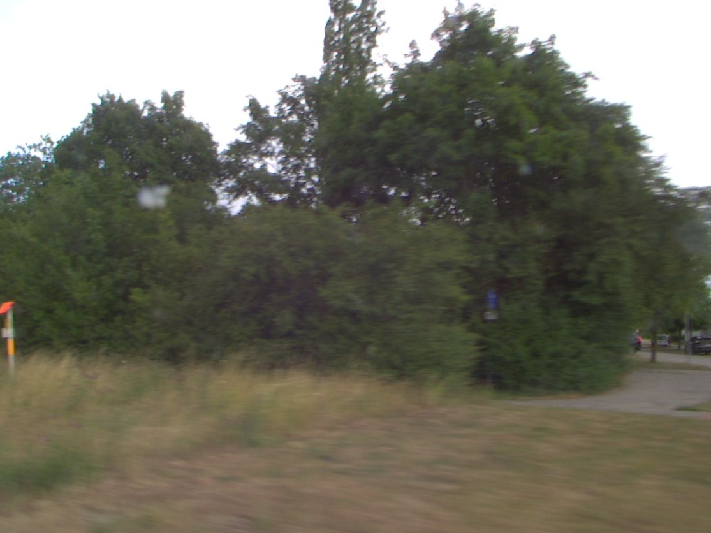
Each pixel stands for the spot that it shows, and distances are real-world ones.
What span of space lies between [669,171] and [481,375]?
747cm

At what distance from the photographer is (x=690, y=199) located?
18.3 metres

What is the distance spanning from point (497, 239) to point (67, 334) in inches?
502

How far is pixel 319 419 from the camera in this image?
885cm

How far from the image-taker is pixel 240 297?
15175mm

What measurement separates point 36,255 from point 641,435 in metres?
17.1

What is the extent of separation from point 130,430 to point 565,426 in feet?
20.9

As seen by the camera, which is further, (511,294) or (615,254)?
(511,294)

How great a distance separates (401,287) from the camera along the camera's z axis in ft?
42.5

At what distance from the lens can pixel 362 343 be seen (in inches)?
527

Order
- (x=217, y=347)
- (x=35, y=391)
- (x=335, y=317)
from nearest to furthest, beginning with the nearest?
(x=35, y=391)
(x=335, y=317)
(x=217, y=347)

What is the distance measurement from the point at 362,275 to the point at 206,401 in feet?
20.0

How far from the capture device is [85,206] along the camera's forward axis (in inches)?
773

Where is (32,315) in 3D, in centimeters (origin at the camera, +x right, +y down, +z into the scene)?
(-1074, 156, 1998)

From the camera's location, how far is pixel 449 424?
931 centimetres

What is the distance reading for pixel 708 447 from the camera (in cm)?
795

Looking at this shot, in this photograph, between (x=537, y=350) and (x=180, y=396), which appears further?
(x=537, y=350)

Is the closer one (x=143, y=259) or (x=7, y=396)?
(x=7, y=396)

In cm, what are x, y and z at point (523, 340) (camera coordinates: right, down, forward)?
(476, 204, 1815)

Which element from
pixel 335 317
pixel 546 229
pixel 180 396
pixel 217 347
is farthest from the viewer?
pixel 546 229

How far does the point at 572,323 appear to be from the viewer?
61.0 feet

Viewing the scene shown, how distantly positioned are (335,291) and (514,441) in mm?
6423

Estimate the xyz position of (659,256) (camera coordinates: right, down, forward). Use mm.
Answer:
(8340, -209, 18092)
